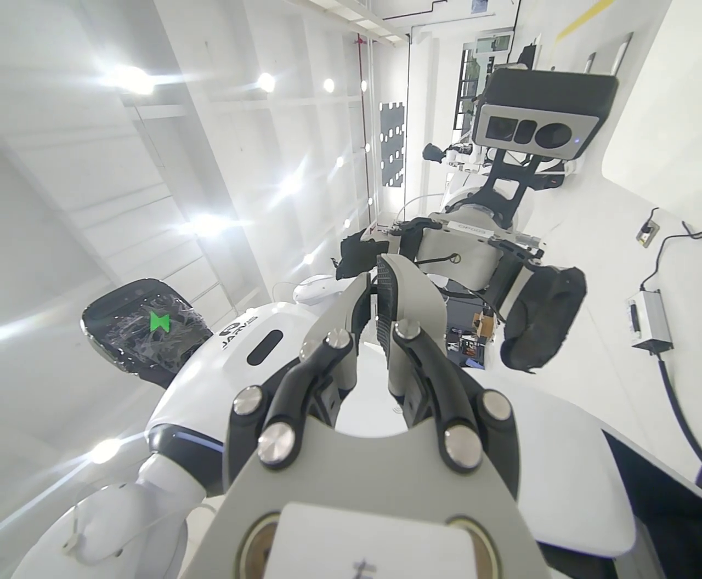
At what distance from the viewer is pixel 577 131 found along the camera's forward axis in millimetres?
135

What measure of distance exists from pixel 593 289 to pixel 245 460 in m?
2.290

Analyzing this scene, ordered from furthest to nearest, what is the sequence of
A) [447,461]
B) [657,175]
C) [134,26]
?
[134,26] → [657,175] → [447,461]

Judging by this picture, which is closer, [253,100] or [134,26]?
[134,26]

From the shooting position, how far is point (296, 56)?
5.158m

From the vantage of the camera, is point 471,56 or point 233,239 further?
point 471,56

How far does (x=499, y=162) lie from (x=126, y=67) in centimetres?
501.6

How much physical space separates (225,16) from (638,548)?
6.480m

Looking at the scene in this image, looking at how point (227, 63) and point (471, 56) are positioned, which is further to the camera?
point (471, 56)

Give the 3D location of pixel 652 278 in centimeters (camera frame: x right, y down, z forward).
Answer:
(138.4, 3.8, 120.4)

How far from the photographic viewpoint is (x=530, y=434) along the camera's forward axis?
0.969 feet

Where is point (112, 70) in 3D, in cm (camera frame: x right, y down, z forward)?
(-320.0, -247.0, 298.7)

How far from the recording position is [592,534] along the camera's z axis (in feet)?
0.729

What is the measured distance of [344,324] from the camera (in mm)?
95

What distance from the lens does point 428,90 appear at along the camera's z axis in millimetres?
6371

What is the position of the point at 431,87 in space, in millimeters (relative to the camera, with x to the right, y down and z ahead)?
(1552, -4761, 6323)

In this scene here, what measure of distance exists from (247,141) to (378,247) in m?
5.500

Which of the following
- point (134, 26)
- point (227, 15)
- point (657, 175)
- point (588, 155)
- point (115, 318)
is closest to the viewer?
point (657, 175)

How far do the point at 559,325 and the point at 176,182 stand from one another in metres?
5.032

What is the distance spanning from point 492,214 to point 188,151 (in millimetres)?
5060

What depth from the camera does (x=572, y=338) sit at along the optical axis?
1871 mm

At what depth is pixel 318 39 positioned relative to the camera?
18.093 ft

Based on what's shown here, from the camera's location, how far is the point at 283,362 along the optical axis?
0.387 m
